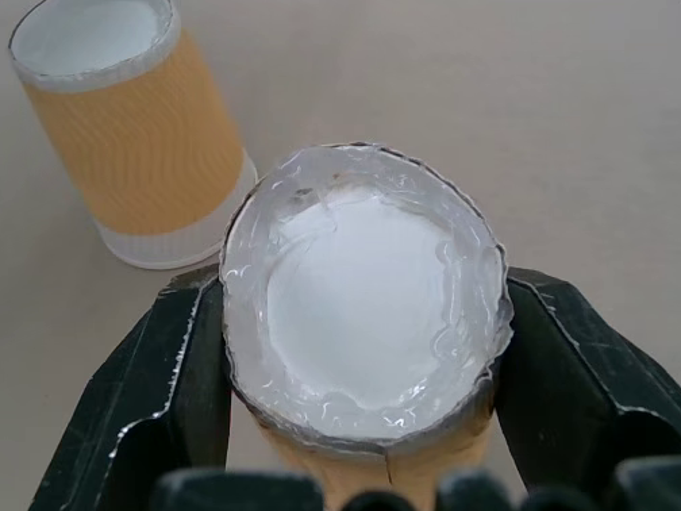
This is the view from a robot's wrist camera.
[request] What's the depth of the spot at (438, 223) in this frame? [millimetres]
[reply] approx. 99 mm
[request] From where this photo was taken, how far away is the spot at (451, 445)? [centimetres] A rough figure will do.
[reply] approx. 8 cm
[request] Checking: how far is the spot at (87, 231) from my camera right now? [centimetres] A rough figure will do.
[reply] approx. 21 cm
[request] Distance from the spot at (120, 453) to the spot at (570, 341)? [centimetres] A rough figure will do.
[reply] approx. 6 cm
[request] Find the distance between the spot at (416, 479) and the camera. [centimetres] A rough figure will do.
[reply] approx. 8 cm
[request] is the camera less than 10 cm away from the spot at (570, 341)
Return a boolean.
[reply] true
